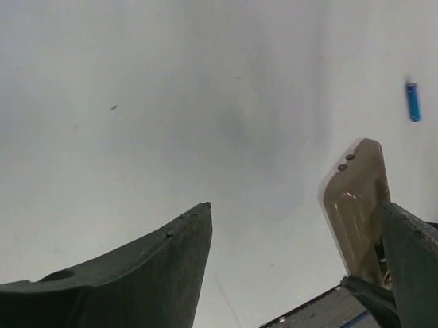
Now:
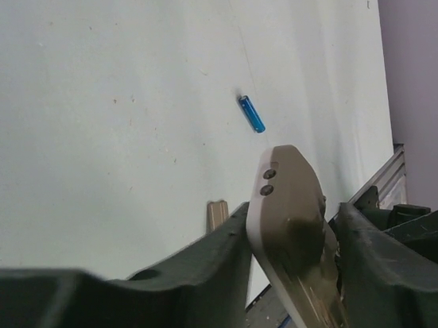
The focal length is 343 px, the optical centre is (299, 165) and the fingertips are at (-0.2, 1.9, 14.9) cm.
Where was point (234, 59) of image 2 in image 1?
[415, 46]
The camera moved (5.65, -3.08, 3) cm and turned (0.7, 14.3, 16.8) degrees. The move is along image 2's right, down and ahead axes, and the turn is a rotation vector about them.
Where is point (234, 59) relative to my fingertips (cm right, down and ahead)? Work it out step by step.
Same point in image 1: (415, 46)
Lens distortion: small
With the camera's turn undone = (415, 46) rotated by (-0.7, -14.3, -16.8) degrees = (290, 40)
Parallax in x = 290 - 234 = 56 px
Pixels from centre = 290 - 299 = -9 px
Depth = (focal length * move right - pixels from centre * move ahead) / parallax = (343 * 5.65 - (-9) * 3) / 56 = (1937.95 - (-27)) / 56 = 1964.95 / 56 = 35.1 cm
Right of the camera: about -6.8 cm
Down from the camera: about -11.0 cm
Offset = (right, down, depth) - fingertips = (-6.8, -11.0, 35.1) - (-0.2, 1.9, 14.9) = (-6.6, -12.9, 20.2) cm
Is that point where the fingertips would close? no
